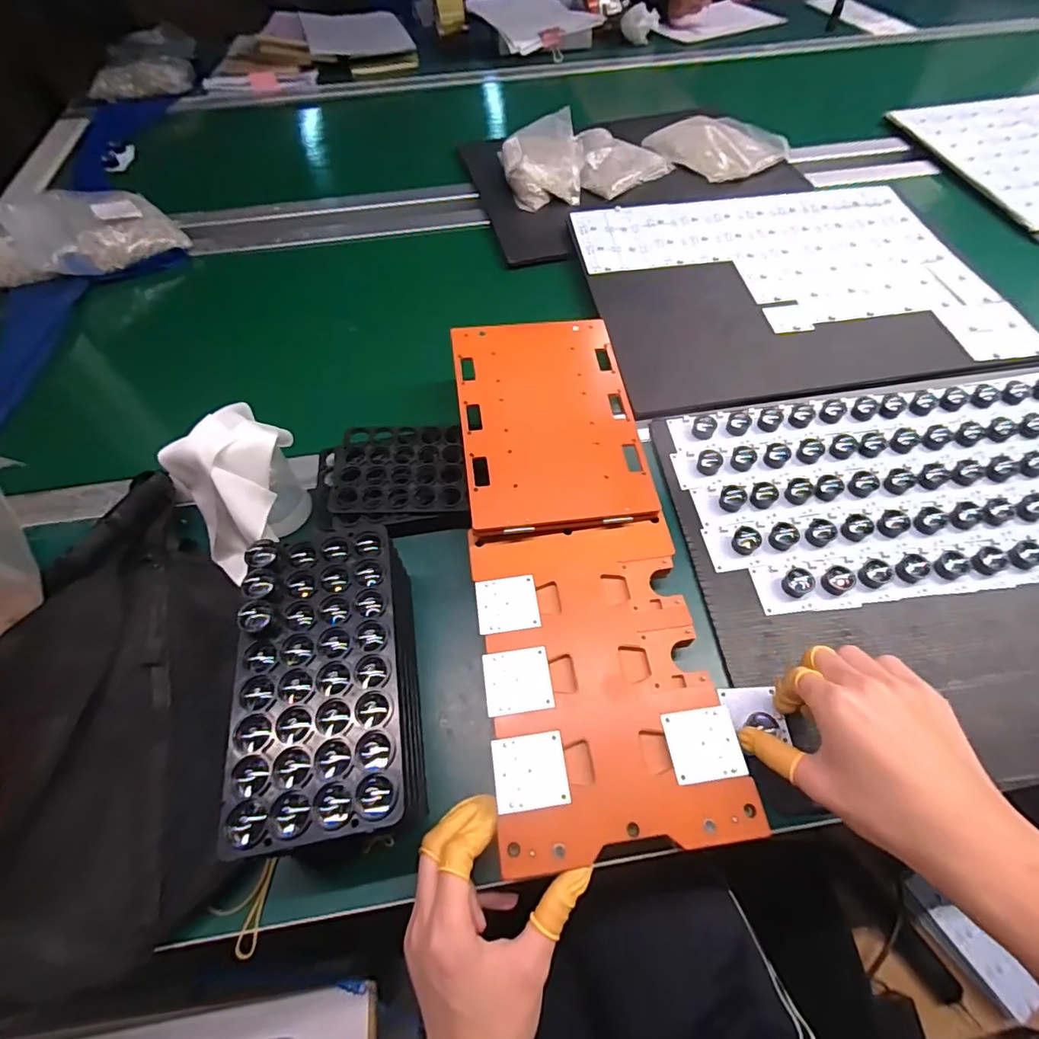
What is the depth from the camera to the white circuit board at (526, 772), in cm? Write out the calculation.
Opposite edges: (523, 736), (535, 810)
True size across the view ~ 5.0 cm
Apparent size = sqrt((535 - 523)**2 + (810 - 736)**2) = 75 px
Focal length ~ 500 px
Distance = focal length * true size / apparent size = 500 * 5.0 / 75 = 33.3 cm
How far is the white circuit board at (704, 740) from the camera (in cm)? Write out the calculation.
Opposite edges: (693, 709), (710, 782)
True size across the view ~ 5.1 cm
Apparent size = sqrt((710 - 693)**2 + (782 - 709)**2) = 75 px
Distance = focal length * true size / apparent size = 500 * 5.1 / 75 = 34.0 cm
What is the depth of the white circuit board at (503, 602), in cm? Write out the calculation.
Opposite edges: (476, 609), (537, 600)
True size across the view ~ 4.9 cm
Apparent size = sqrt((537 - 476)**2 + (609 - 600)**2) = 62 px
Distance = focal length * true size / apparent size = 500 * 4.9 / 62 = 39.5 cm
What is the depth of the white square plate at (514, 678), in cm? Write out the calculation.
Opposite edges: (484, 687), (550, 676)
True size across the view ~ 4.9 cm
Apparent size = sqrt((550 - 484)**2 + (687 - 676)**2) = 67 px
Distance = focal length * true size / apparent size = 500 * 4.9 / 67 = 36.6 cm
